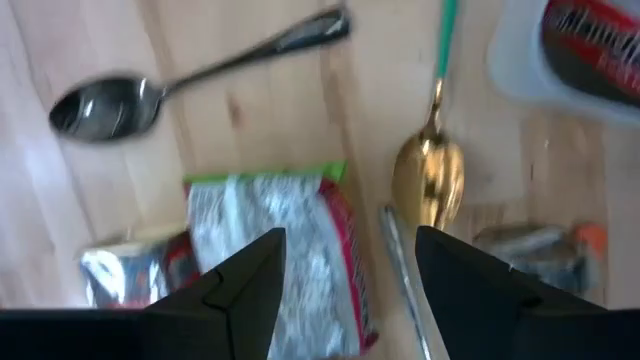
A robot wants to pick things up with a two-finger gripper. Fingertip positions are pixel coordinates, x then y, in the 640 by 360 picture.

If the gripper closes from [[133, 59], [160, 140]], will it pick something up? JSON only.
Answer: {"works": false, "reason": "slips"}

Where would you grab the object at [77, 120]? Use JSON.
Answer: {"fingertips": [[100, 66], [129, 156]]}

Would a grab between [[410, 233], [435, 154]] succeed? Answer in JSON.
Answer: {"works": false, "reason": "finger_hits_object"}

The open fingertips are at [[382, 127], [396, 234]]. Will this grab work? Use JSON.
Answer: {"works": false, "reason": "slips"}

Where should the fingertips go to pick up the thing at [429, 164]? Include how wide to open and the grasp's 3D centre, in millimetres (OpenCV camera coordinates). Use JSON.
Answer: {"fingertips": [[374, 174], [480, 176]], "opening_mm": 62, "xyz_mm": [62, -4, 194]}

